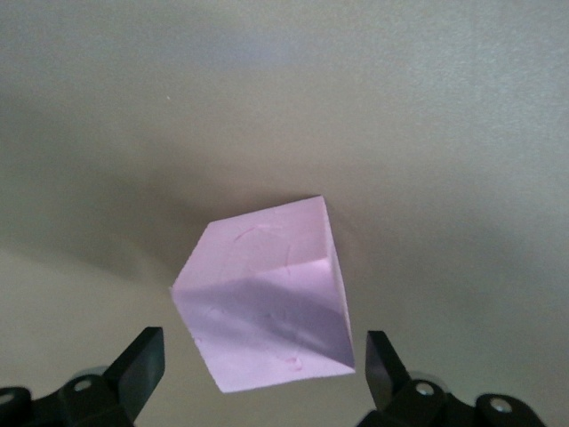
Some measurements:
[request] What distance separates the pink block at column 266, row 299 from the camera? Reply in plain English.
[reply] Its depth is about 12.5 cm.
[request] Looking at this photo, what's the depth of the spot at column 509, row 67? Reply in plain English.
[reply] The camera is 14.6 cm from the spot at column 509, row 67.
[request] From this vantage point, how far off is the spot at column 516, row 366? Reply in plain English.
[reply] The spot at column 516, row 366 sits about 21.8 cm away.
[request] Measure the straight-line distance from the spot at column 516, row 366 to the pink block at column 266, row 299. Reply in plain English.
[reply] Roughly 19.1 cm in a straight line.
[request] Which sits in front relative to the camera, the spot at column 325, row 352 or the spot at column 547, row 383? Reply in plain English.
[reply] Looks like the spot at column 325, row 352.
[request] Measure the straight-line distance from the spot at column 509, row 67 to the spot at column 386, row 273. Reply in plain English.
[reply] roughly 11.4 cm
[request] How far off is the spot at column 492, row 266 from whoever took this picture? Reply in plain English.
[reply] About 18.8 cm from the camera.
